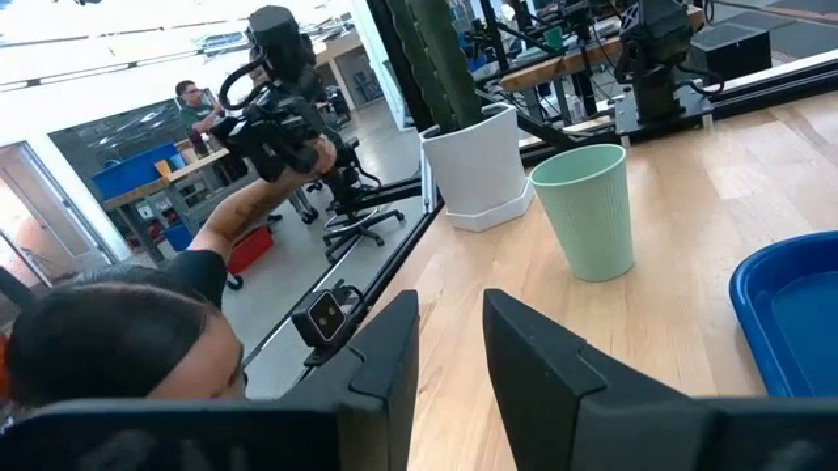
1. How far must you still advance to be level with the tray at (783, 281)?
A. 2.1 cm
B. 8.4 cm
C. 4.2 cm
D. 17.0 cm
D. 17.0 cm
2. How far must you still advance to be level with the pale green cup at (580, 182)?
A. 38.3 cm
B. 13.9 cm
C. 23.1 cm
C. 23.1 cm
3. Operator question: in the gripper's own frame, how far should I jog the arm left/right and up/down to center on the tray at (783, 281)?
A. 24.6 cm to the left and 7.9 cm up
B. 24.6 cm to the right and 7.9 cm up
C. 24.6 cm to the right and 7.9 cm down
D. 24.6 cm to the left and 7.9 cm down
C. 24.6 cm to the right and 7.9 cm down
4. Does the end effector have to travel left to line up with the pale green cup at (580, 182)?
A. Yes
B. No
B. No
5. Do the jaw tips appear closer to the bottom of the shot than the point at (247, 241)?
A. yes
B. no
A. yes
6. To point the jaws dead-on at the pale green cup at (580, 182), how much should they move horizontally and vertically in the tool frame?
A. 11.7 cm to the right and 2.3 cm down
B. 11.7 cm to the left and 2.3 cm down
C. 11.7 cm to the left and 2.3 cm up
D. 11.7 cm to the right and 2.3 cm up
A. 11.7 cm to the right and 2.3 cm down
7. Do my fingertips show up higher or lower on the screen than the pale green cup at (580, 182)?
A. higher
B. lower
B. lower
